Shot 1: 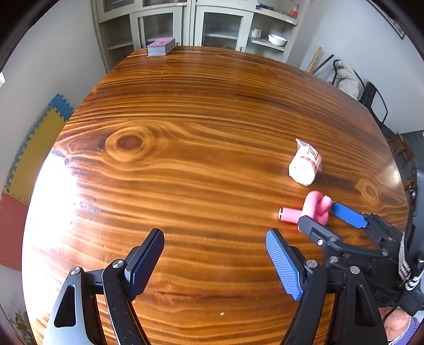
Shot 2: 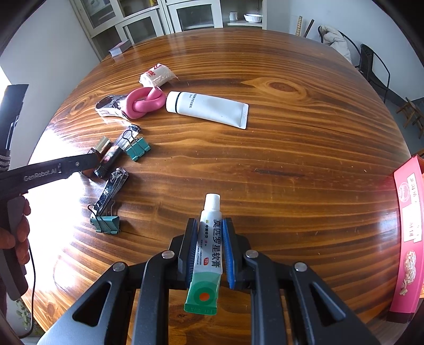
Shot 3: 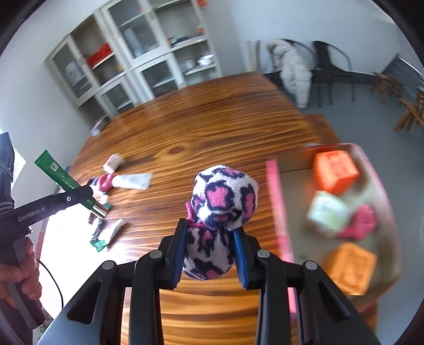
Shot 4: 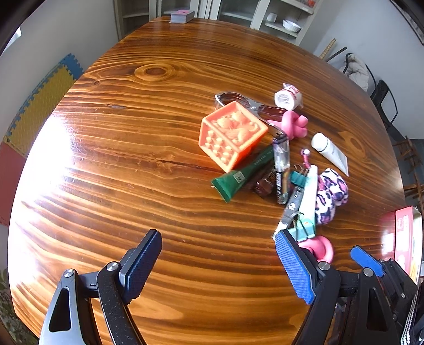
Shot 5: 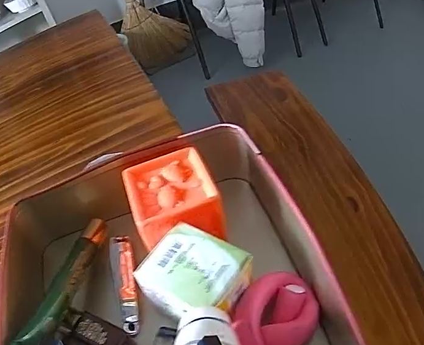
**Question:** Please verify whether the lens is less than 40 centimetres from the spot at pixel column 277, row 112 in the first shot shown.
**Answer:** yes

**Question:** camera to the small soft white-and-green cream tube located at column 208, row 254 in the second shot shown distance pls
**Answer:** ~9.6 centimetres

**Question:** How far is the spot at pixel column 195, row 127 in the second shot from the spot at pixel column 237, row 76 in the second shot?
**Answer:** ~13.0 centimetres

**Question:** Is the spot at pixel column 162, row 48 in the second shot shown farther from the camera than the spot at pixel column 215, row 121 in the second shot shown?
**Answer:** yes

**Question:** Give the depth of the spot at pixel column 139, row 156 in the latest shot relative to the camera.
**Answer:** ~26.5 centimetres

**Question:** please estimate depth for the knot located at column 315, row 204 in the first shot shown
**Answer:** ~15.9 centimetres

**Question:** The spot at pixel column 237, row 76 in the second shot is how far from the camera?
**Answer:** ~22.6 centimetres

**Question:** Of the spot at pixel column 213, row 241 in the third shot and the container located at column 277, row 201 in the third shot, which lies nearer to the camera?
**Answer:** the spot at pixel column 213, row 241 in the third shot

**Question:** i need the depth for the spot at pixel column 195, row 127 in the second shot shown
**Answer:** ~18.7 centimetres

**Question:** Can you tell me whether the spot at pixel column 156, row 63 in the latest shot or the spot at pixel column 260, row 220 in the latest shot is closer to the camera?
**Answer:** the spot at pixel column 260, row 220 in the latest shot

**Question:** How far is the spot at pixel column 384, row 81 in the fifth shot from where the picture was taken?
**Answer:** ~166.9 centimetres

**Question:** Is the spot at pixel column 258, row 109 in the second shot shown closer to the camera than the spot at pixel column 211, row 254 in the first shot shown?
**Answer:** no

